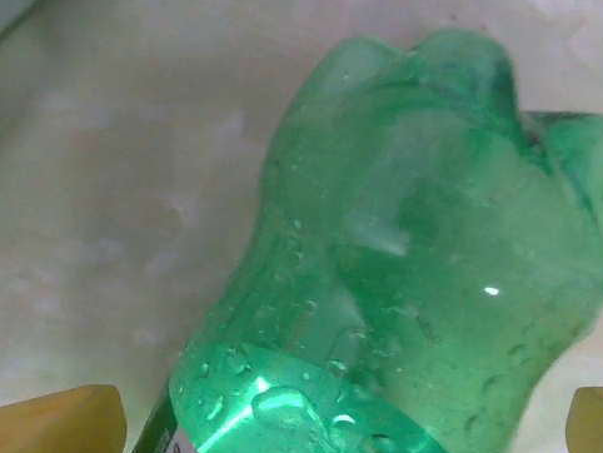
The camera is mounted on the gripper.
camera depth of the point at (25, 147) (millimetres) = 117
estimated 3D distance, the point at (118, 234) to the point at (149, 69) (millimetres) = 40
the point at (240, 149)–the point at (69, 245) distance (millimetres) = 46
the point at (105, 252) distance from the point at (209, 190) (millimetres) = 28
camera-to-point at (69, 245) distance (millimetres) = 118
